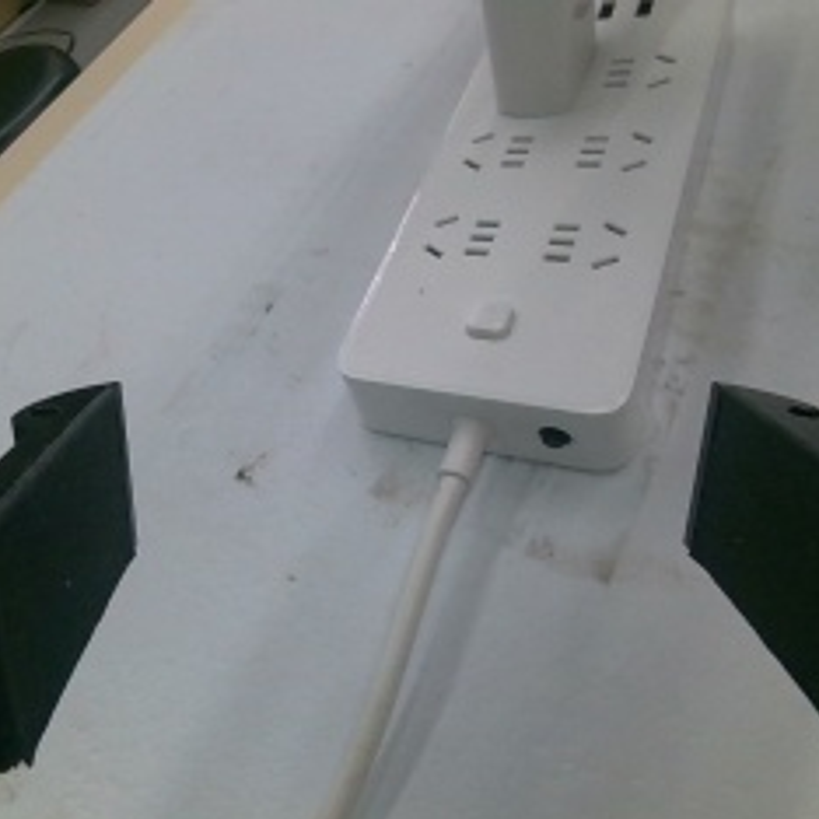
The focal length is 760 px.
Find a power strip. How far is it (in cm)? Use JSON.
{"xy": [505, 323], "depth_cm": 21.8}
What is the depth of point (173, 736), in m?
0.21
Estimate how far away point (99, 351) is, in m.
0.32
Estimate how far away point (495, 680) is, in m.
0.20
